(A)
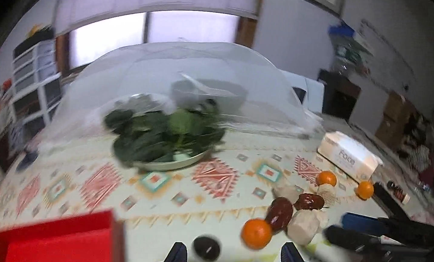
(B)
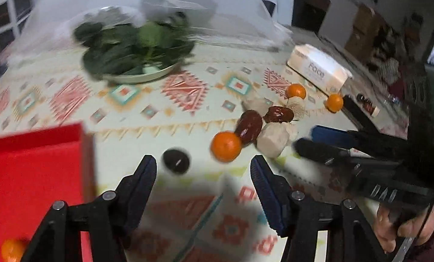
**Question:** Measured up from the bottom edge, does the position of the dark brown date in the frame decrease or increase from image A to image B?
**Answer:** Increase

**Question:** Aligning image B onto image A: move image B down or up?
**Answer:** Down

